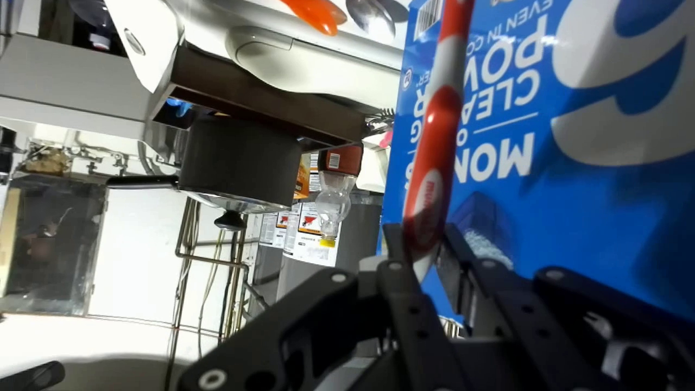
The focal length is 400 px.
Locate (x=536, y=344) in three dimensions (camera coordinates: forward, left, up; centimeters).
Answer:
(8.5, -3.9, -3.1)

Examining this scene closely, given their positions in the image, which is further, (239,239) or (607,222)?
(239,239)

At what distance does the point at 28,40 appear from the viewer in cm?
157.3

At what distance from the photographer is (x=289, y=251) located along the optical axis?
4.380ft

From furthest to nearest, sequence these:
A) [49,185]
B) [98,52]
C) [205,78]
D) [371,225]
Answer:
[49,185], [98,52], [371,225], [205,78]

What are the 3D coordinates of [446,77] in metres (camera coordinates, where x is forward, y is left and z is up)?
(0.138, -0.033, 0.042)

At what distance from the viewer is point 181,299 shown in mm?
2098

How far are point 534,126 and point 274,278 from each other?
63.61 inches

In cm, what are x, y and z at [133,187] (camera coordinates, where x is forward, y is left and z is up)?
(70.9, 38.6, 2.0)

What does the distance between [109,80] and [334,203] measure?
4.200 feet

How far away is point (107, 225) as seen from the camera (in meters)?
2.06

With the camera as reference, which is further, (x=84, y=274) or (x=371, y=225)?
(x=84, y=274)

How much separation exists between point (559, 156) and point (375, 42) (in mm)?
322

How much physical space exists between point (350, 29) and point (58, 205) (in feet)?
7.19

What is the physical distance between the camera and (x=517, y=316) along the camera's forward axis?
95 millimetres

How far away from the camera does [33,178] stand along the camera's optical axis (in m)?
1.95

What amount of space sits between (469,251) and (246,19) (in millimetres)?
375

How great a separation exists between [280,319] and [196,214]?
2.07 metres

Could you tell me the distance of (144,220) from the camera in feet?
6.83

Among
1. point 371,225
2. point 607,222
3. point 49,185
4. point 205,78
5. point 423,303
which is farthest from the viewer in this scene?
point 49,185

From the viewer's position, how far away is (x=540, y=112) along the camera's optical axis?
174 mm

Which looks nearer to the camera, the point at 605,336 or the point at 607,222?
the point at 605,336

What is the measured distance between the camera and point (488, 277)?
12.1cm
